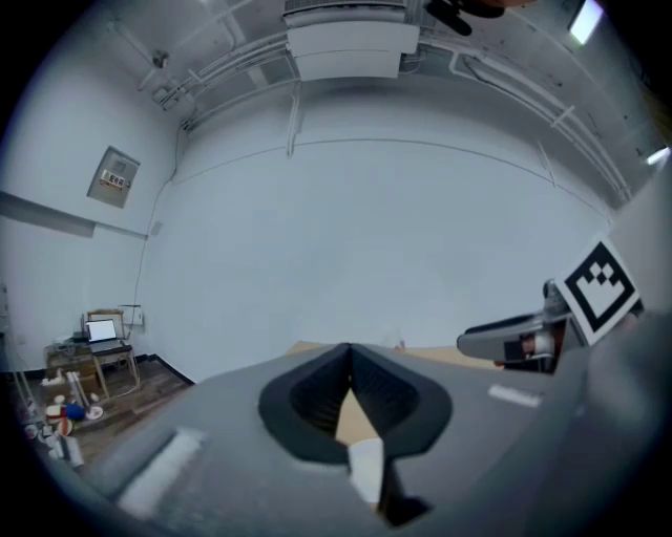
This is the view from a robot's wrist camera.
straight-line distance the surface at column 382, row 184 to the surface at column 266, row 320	107 centimetres.
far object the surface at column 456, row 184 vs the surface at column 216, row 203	The surface at column 216, row 203.
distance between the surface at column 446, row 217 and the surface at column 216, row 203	160 centimetres.
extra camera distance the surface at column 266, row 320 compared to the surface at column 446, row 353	21 centimetres.
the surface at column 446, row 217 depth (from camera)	80 centimetres.
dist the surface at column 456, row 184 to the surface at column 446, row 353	101 centimetres.
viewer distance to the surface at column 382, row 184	86 centimetres.
